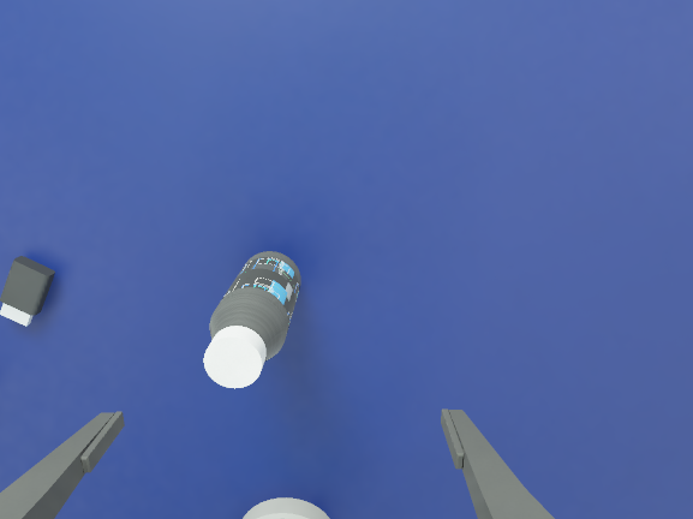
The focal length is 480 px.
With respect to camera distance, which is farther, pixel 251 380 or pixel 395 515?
pixel 395 515

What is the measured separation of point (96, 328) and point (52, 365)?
5.4cm

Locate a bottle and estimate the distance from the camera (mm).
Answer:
(252, 320), 264 mm

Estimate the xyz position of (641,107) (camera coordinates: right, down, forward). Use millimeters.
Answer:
(199, -102, 324)

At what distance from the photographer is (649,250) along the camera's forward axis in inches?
13.96

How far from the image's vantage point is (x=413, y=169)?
0.339m

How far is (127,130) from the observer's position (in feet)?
1.092

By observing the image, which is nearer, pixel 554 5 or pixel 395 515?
pixel 554 5

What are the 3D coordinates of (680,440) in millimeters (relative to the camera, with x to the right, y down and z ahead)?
(284, 154, 406)

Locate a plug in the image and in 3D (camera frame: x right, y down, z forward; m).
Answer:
[25,290], at (-0.238, 0.023, 0.359)

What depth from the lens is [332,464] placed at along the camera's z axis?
0.418 m

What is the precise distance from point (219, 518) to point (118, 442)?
0.115 metres

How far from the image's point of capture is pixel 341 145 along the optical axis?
334 mm

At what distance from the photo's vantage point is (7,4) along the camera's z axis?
12.19 inches

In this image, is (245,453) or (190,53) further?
(245,453)

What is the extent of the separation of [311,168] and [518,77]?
151mm

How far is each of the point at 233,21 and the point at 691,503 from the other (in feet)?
1.787

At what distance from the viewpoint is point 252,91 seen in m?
0.324

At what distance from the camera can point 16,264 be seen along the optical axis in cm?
35.3
